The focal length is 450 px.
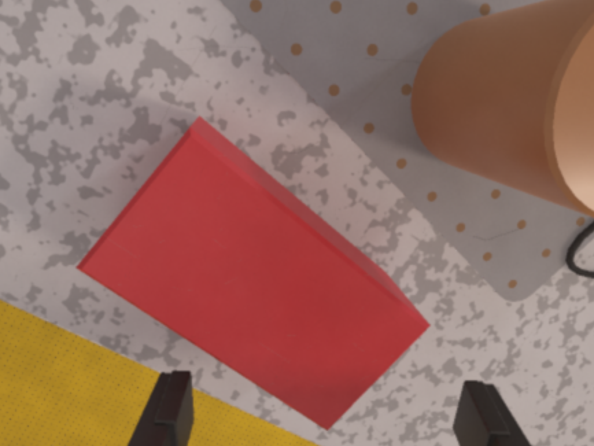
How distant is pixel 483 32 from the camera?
12.9cm

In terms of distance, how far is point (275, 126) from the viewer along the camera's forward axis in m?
0.161

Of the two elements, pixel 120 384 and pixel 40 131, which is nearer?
pixel 40 131

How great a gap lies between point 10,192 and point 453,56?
0.153 meters

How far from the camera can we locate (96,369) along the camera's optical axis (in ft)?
2.959

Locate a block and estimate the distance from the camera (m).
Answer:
(255, 279), 0.127 m

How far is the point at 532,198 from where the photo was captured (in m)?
0.184

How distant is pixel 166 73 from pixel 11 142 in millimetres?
57

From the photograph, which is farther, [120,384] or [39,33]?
[120,384]

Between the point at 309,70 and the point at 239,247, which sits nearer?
the point at 239,247

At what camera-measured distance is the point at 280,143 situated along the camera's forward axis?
0.534 feet

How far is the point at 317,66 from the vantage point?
0.156 m

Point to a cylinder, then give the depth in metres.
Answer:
(545, 99), 0.095 metres

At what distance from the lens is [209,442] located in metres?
0.995

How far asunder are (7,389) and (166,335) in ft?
3.030

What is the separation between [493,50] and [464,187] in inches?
2.73

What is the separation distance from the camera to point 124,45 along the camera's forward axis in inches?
5.74

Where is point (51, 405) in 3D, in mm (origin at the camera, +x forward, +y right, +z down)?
(910, -500, 372)

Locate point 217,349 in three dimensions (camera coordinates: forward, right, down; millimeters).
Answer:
(132, -23, 37)
